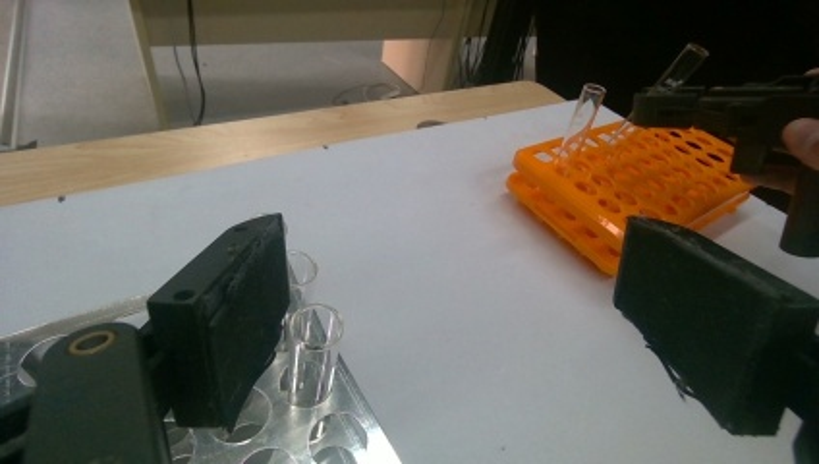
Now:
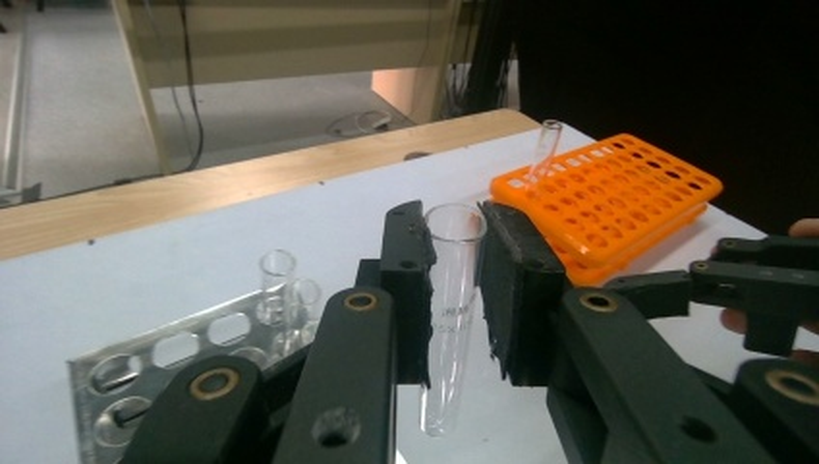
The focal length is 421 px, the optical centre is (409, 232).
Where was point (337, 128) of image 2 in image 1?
[344, 99]
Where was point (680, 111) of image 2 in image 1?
hidden
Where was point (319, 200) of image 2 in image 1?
[322, 165]
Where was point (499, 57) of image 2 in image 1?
[517, 31]
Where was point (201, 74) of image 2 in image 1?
[205, 34]
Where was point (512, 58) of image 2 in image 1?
[531, 35]
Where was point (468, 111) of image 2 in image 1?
[484, 83]
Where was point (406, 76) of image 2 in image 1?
[418, 48]
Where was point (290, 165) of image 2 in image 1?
[292, 127]
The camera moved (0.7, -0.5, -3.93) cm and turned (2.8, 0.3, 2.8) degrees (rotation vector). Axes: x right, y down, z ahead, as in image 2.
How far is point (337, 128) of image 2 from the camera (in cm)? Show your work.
Match in image 1: (344, 99)
Lens distortion: small
Corrected for the turn = (344, 99) rotated by (-2.8, -0.3, -2.8) degrees = (337, 125)
Parallax in y = 125 - 128 = -3 px, too small to triangulate
Estimated depth ≈ 199.4 cm
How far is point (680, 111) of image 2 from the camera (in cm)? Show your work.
Match in image 1: hidden, so can't triangulate
Estimated depth ≈ 101.8 cm
